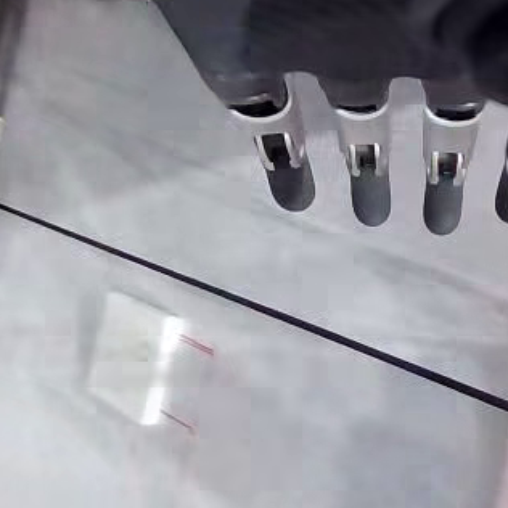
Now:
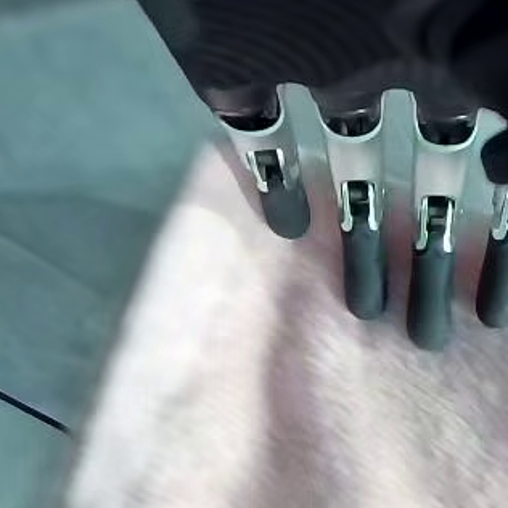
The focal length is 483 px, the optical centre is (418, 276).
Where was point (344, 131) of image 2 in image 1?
on the gripper
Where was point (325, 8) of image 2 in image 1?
on the gripper
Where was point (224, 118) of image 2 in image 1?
on the gripper
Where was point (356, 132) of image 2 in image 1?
on the gripper
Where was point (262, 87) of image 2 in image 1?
on the gripper
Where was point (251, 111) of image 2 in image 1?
on the gripper
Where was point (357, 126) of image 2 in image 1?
on the gripper
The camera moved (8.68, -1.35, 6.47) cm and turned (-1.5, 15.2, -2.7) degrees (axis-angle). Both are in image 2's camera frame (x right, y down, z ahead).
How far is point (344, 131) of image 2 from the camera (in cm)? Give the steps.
Match in image 1: it moves with the camera, so can't triangulate
Depth by eye ≈ 11.8 cm
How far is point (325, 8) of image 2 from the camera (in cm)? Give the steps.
Match in image 1: it moves with the camera, so can't triangulate
Depth by eye ≈ 6.5 cm
